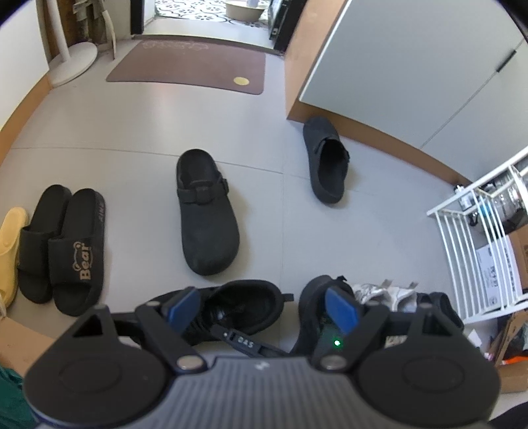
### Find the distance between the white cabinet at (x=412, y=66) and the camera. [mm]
428 millimeters.

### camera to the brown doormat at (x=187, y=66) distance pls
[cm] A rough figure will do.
70 centimeters.

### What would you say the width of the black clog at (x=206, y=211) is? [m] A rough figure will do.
0.10 meters.

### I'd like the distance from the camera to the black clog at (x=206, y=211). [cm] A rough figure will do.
44 centimeters.

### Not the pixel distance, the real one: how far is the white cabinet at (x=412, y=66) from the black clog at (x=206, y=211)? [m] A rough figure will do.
0.63 meters.

